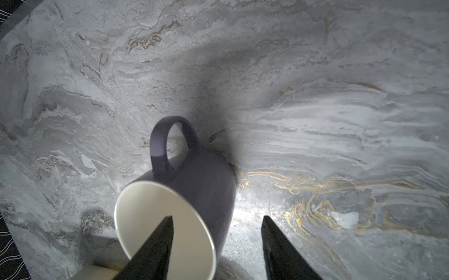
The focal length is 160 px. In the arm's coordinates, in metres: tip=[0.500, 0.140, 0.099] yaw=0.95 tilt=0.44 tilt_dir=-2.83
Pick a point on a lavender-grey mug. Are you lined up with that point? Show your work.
Lavender-grey mug: pixel (186, 190)
Where the gripper would land: (216, 223)
Offset right in the picture ~ -0.022 m
Offset up in the picture ~ 0.016 m
Picture right, in the arm's axes = (cos(yaw), sin(yaw)) = (cos(0.95), sin(0.95)) = (0.582, 0.813)
Picture up, in the arm's axes = (-sin(yaw), cos(yaw)) = (-0.813, 0.582)
Move = offset right * picture right + offset up * picture up = -0.022 * (0.582, 0.813) + 0.016 * (-0.813, 0.582) = (-0.026, -0.009) m
Target = tip + move = (0.500, 0.140) + (-0.026, -0.009) = (0.474, 0.131) m
Length of the move = sqrt((-0.026)**2 + (-0.009)**2) = 0.028 m
Lined up (within 0.02 m)? 0.028 >= 0.02, so no
